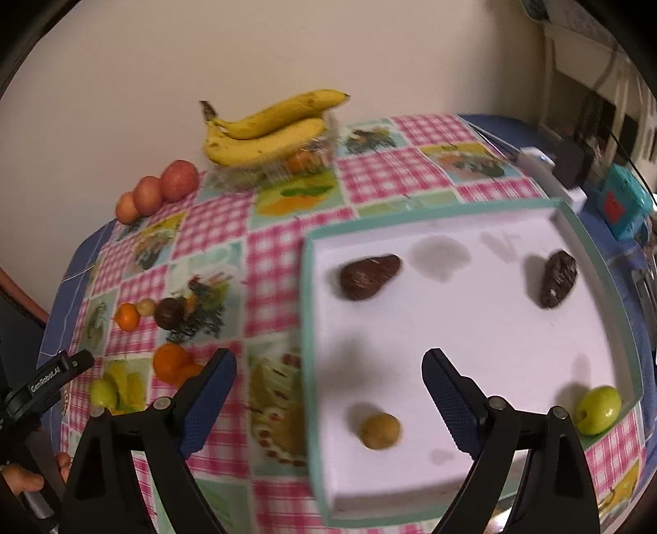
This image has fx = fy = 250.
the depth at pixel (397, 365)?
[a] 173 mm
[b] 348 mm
[a] 173 mm
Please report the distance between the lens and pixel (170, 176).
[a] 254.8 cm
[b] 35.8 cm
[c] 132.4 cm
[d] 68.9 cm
[b] 35.8 cm
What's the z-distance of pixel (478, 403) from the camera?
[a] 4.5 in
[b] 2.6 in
[b] 2.6 in
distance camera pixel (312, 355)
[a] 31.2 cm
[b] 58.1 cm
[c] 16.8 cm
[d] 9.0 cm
[c] 16.8 cm
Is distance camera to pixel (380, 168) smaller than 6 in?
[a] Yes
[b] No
[b] No
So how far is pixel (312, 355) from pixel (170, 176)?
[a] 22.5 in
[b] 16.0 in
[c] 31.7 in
[b] 16.0 in
